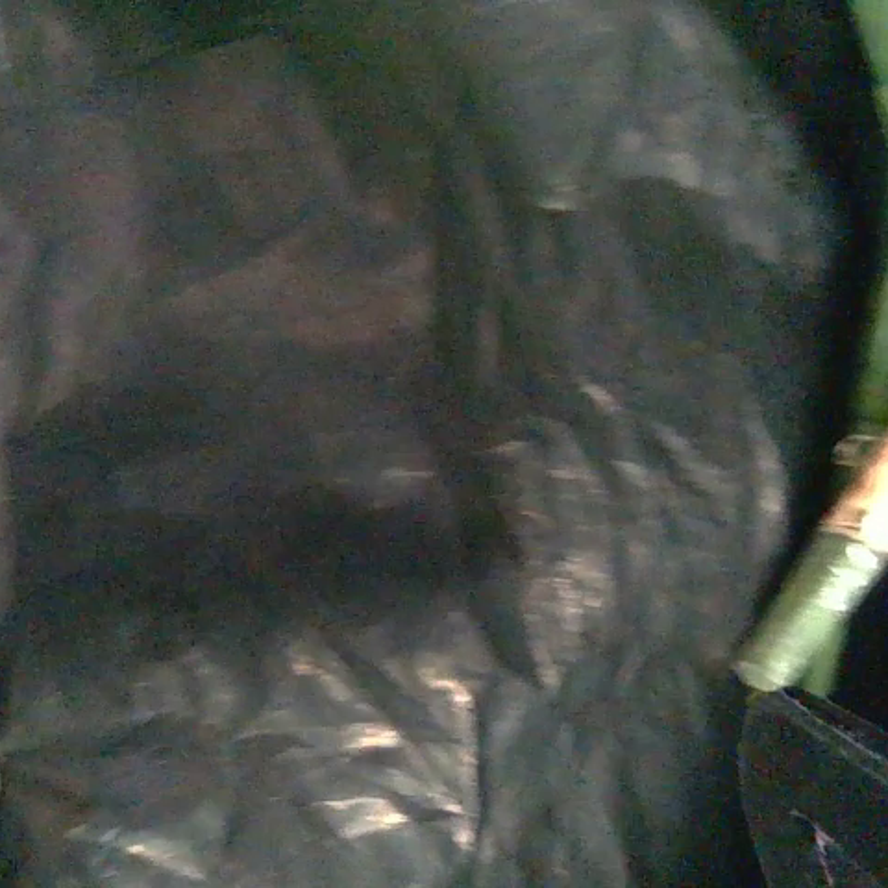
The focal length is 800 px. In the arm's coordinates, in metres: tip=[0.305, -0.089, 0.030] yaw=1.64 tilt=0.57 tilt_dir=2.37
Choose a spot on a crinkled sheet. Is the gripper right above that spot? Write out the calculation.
Crinkled sheet: pixel (82, 282)
Where the gripper would land: (304, 673)
Offset right in the image ≈ -0.028 m
Offset up in the image ≈ 0.055 m
Image right, in the arm's axes = (cos(yaw), sin(yaw)) = (cos(1.64), sin(1.64)) = (-0.069, 0.998)
Image up, in the arm's axes = (-sin(yaw), cos(yaw)) = (-0.998, -0.069)
Move = offset right × image right + offset up × image up = -0.028 × (-0.069, 0.998) + 0.055 × (-0.998, -0.069) = (-0.053, -0.032) m
Target = tip + move = (0.305, -0.089) + (-0.053, -0.032) = (0.252, -0.121) m
Distance to move = √((-0.053)² + (-0.032)²) = 0.062 m
Lined up (within 0.02 m)? 0.062 ≥ 0.02, so no
